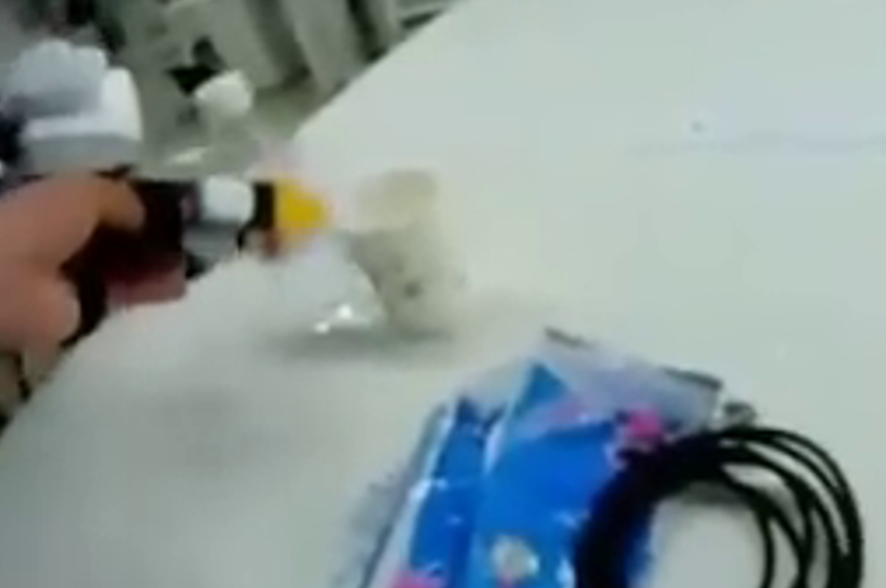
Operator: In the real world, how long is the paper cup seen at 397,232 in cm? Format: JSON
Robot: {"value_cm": 9.9}
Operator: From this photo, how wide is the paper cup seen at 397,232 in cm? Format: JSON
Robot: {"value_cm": 5.2}
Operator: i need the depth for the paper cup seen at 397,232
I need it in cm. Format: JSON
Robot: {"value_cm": 39.5}
